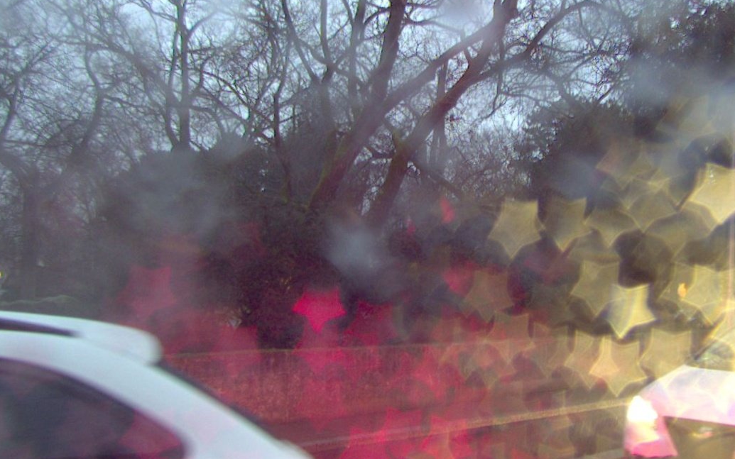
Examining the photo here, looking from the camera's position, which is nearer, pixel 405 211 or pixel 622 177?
pixel 622 177

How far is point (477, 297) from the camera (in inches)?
450

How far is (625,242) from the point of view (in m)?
14.5

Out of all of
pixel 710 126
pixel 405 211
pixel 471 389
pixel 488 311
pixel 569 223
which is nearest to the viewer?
pixel 471 389

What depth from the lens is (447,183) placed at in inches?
928

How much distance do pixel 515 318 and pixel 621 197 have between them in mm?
3906

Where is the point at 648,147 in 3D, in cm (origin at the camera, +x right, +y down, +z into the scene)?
(609, -168, 1525)

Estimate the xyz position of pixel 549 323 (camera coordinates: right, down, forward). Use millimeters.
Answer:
(3328, 1642, 12649)

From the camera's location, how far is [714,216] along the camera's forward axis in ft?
59.4

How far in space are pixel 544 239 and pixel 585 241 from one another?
2.92 ft

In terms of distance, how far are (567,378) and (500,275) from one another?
2.03 meters

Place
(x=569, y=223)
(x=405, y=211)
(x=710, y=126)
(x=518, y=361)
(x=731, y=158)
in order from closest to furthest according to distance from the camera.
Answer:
(x=518, y=361), (x=569, y=223), (x=731, y=158), (x=710, y=126), (x=405, y=211)

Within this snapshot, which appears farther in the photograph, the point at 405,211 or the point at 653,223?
the point at 405,211

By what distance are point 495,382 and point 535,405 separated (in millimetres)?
746

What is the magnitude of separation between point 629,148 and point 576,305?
4.00m

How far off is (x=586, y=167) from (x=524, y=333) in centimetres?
416

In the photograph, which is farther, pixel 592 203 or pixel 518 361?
pixel 592 203

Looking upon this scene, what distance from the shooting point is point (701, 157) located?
56.7 feet

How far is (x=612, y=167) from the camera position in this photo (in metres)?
14.8

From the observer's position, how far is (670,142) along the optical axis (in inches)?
593

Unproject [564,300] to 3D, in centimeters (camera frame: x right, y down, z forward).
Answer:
(388, 134, 1365)

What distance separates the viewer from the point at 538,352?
10.6 m

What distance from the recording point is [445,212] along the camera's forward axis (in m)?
25.1
